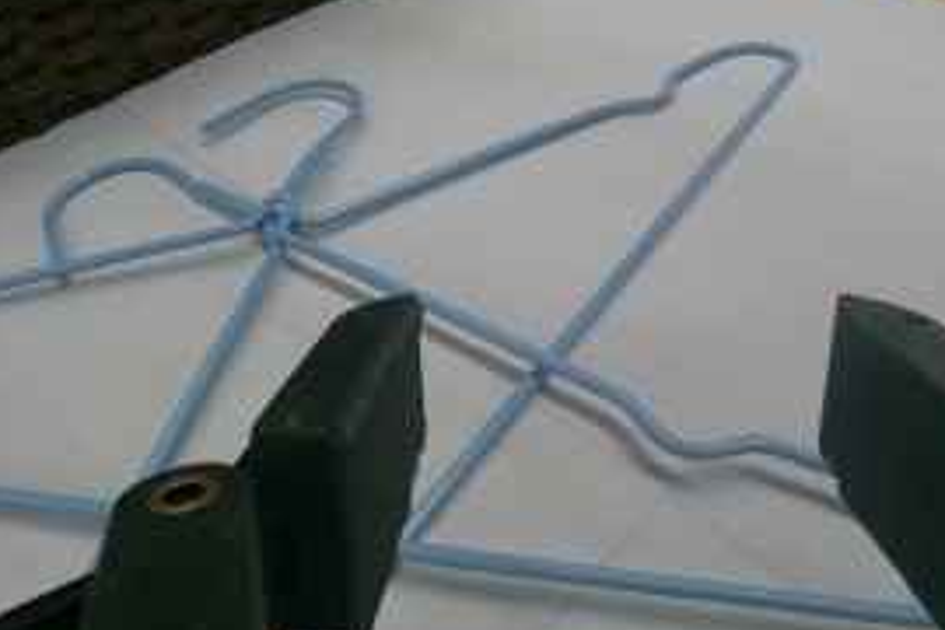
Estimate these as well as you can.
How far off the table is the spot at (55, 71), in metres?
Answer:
approx. 0.021 m
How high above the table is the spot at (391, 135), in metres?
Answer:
approx. 0.000 m
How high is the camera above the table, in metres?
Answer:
approx. 0.172 m
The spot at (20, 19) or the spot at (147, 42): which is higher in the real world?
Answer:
the spot at (20, 19)
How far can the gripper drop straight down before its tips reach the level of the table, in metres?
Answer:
approx. 0.084 m
